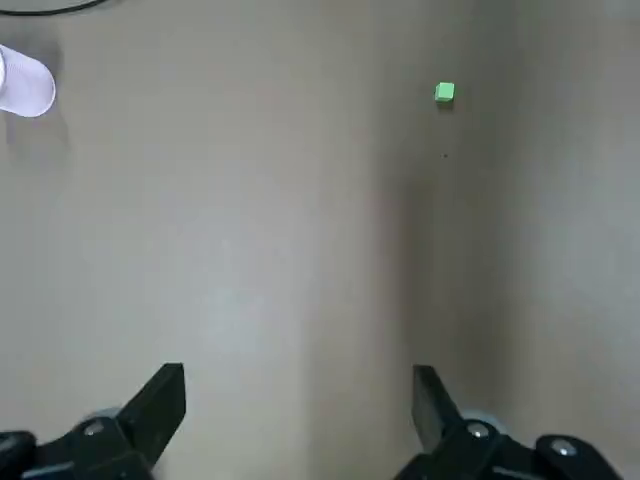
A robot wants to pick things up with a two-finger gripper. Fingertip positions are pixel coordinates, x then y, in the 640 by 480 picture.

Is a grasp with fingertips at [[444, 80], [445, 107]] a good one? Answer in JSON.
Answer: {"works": true}

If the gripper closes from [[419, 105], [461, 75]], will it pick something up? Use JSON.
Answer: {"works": true}

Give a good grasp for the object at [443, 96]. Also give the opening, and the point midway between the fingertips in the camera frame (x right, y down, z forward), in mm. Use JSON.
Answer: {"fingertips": [[426, 94], [457, 94]], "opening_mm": 44, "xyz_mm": [172, -216, 549]}

